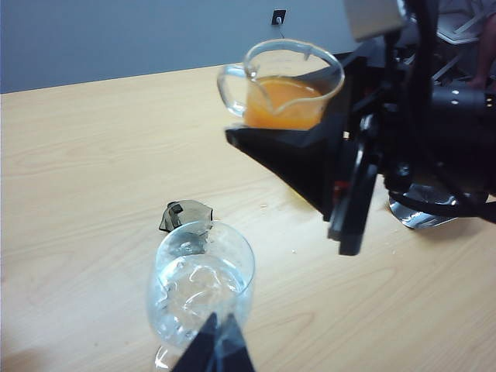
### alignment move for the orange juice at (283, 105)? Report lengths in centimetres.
2.5 cm right; 2.2 cm up

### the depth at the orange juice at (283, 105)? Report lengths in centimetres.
around 20.5 cm

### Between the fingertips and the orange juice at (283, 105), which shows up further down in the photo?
the fingertips

